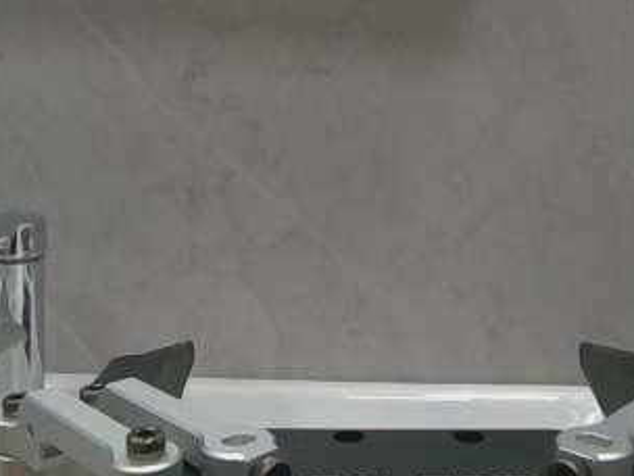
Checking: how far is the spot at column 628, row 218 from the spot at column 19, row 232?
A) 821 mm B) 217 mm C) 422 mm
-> C)
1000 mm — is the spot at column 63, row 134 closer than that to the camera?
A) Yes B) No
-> A)
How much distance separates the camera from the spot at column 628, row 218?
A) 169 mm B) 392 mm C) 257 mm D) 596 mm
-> D)
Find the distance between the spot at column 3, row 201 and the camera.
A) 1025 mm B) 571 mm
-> B)
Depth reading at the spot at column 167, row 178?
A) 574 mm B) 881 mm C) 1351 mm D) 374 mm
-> A)
